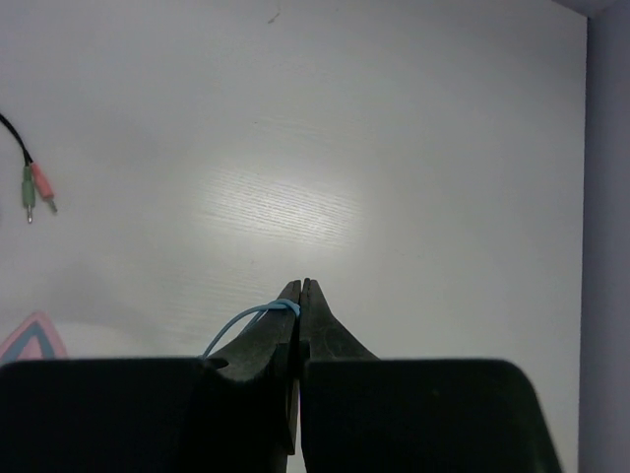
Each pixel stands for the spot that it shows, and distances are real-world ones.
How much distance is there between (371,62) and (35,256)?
0.394 meters

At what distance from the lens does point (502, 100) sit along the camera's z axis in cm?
50.6

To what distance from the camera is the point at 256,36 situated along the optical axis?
0.411m

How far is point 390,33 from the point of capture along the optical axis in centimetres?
46.5

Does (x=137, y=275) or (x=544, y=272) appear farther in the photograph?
(x=544, y=272)

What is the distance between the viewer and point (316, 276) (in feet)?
1.295

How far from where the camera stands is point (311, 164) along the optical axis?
0.410 m

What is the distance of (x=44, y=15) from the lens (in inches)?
13.79

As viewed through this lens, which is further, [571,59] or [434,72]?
[571,59]

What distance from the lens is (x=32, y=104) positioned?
0.337 meters

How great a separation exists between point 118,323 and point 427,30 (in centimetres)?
48.1

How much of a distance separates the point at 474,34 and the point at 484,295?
0.339 m

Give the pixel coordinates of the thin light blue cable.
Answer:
(279, 305)

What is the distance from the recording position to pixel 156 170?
14.23 inches

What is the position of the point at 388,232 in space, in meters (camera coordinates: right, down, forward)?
(0.078, -0.008, 0.427)

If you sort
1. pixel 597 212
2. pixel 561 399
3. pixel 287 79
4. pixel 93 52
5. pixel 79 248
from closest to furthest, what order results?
pixel 79 248
pixel 93 52
pixel 287 79
pixel 561 399
pixel 597 212

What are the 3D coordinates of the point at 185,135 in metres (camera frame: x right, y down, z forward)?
(-0.127, -0.101, 0.374)

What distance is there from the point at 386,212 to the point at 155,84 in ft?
0.878
